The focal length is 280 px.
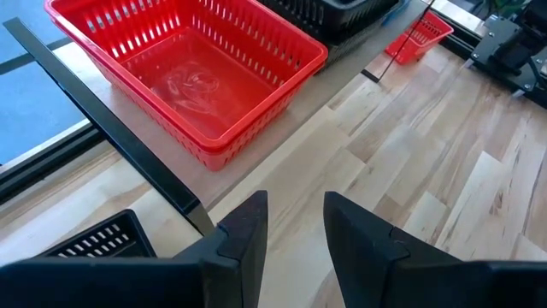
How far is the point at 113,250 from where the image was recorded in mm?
295

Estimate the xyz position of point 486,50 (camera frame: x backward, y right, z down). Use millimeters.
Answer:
(-569, 439, -220)

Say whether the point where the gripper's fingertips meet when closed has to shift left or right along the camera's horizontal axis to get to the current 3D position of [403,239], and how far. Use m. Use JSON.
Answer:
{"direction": "right", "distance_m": 0.021}

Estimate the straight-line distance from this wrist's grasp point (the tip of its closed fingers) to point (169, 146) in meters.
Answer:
0.136

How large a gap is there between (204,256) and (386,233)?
4.5 centimetres

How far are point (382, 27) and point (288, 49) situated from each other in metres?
0.179

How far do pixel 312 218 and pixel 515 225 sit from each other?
1.005 feet

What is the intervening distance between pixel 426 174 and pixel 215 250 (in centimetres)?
43.2

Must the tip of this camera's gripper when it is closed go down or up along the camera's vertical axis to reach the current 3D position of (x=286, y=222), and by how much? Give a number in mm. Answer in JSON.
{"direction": "down", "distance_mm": 63}

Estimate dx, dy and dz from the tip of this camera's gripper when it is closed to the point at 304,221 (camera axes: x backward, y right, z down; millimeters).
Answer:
(-244, 27, 63)

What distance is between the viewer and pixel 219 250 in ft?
0.201

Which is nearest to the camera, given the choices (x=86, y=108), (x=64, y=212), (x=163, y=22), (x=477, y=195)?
(x=86, y=108)

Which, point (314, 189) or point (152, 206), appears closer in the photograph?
point (152, 206)

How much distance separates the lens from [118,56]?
22.4 cm

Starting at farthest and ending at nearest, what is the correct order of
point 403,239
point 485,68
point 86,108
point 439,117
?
point 485,68 → point 439,117 → point 86,108 → point 403,239

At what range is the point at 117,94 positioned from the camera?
0.734 ft

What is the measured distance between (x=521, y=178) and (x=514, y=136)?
0.089 meters

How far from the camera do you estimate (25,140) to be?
120.5 centimetres

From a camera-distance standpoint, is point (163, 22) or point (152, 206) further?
point (152, 206)

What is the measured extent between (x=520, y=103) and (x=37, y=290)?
72.7 centimetres

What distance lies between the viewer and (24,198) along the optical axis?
311 mm

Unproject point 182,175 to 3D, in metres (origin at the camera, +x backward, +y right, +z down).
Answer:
(-0.199, -0.067, 0.014)

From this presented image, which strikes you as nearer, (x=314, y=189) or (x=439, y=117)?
(x=314, y=189)

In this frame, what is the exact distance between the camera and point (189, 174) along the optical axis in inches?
7.88

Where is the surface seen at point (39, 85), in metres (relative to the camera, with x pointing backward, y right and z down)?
(-1.342, -1.156, -0.346)

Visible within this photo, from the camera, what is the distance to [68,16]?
0.595ft

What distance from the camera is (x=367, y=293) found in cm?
7.0
